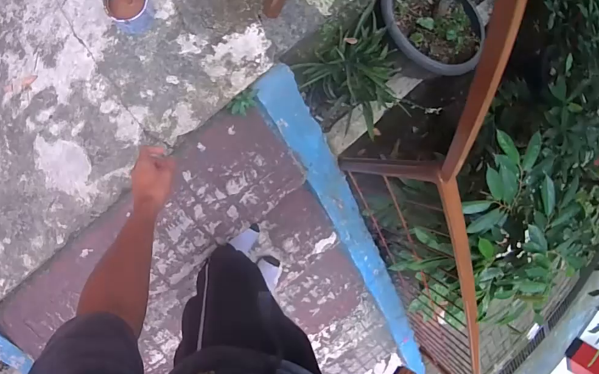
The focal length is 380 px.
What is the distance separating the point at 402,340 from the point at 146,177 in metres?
2.10

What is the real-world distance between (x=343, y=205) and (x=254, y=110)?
54.1cm

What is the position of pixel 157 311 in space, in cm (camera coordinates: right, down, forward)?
(-55.7, 51.2, 137.9)

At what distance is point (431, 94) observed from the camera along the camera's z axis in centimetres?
180.8

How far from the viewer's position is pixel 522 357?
11.581 feet

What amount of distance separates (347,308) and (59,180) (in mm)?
1544

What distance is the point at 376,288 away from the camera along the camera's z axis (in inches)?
72.14

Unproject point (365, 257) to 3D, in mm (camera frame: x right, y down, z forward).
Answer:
(306, 316, 1680)

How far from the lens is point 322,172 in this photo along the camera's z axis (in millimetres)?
1307

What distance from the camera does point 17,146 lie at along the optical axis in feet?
2.56

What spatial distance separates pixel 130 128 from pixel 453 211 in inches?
31.03

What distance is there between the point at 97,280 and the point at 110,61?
2.093 ft

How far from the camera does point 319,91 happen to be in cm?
164.4

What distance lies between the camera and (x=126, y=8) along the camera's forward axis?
719 mm

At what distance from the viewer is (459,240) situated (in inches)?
32.96

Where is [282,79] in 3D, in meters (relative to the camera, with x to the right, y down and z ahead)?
(-0.045, -0.320, 1.090)

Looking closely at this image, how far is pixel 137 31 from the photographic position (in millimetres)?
814
